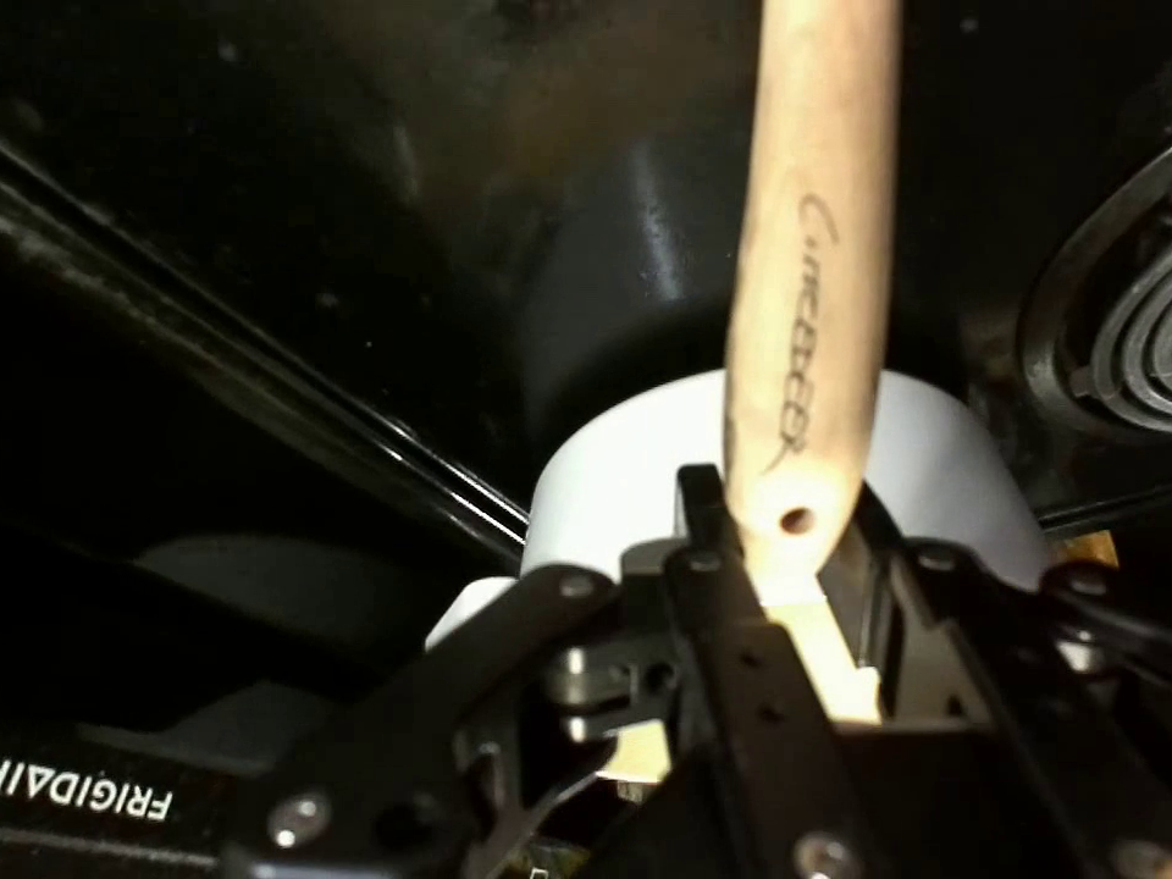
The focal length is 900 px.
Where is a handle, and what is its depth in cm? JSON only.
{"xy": [811, 300], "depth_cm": 13.9}
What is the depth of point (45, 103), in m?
0.26
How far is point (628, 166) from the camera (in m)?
0.29
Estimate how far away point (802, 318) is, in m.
0.14
